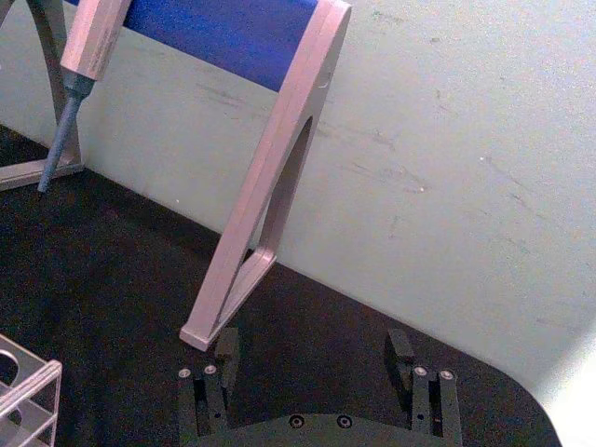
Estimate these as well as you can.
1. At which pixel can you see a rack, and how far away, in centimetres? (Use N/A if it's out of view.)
(29, 382), 15 cm
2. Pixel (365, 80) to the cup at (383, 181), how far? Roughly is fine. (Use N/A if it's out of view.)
N/A
